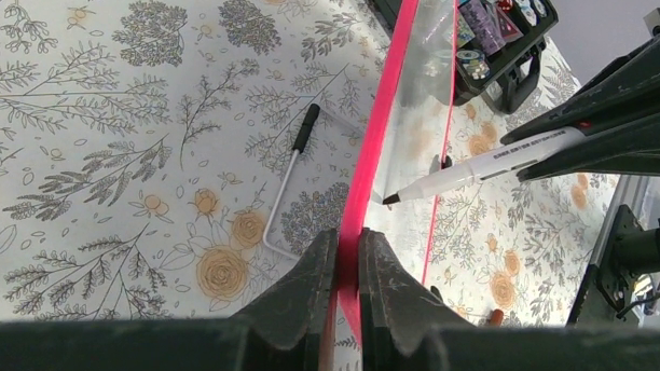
end effector to the marker at <524, 152> axial (cm): 4.3
required lateral move for the marker at <524, 152>: right
